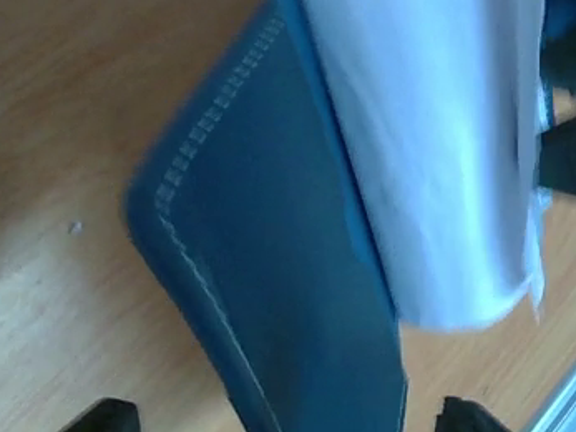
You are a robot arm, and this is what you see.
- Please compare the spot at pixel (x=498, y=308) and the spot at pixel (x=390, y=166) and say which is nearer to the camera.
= spot at pixel (x=390, y=166)
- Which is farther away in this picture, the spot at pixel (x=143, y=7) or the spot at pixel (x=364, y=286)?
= spot at pixel (x=364, y=286)
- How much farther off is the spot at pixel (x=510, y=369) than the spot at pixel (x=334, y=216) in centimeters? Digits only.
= 11.3
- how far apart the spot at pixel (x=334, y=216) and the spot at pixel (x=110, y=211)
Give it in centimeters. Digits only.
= 4.5
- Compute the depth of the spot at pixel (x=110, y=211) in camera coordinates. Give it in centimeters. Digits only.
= 12.4
